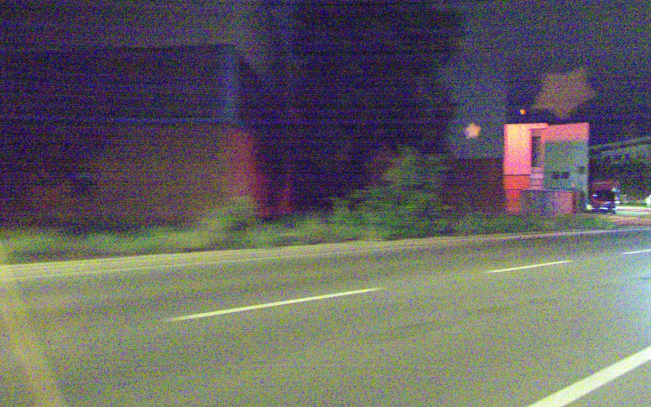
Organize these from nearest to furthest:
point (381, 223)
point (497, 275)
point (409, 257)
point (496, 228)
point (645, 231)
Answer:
point (497, 275) → point (409, 257) → point (381, 223) → point (496, 228) → point (645, 231)

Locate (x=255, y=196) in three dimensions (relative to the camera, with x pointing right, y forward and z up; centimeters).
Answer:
(-353, 1910, 33)

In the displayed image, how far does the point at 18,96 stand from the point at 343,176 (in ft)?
56.1

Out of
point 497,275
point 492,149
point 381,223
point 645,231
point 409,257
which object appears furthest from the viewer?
point 492,149

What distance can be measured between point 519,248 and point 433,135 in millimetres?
12748

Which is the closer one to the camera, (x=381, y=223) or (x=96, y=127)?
(x=381, y=223)

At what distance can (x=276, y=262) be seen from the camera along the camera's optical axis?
768 cm

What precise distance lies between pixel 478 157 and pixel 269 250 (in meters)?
24.1

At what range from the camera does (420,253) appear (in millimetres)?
9302

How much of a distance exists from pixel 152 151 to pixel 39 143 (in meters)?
4.89

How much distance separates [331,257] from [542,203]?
29573mm

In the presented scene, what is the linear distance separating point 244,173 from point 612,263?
13.4m

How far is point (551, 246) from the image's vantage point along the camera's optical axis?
37.6ft

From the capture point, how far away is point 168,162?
49.0ft

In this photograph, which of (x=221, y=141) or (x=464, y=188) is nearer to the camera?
(x=221, y=141)

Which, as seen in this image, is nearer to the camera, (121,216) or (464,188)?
(121,216)

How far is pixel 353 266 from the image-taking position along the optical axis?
759 centimetres

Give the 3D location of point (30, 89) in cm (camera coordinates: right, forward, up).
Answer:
(-1215, 1521, 451)

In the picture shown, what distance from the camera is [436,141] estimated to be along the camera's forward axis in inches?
893

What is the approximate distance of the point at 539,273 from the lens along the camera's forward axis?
7509 millimetres

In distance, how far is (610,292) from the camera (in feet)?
20.0

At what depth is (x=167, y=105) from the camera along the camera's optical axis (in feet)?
49.3

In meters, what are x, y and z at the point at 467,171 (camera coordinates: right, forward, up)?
(10.67, 28.73, 2.30)
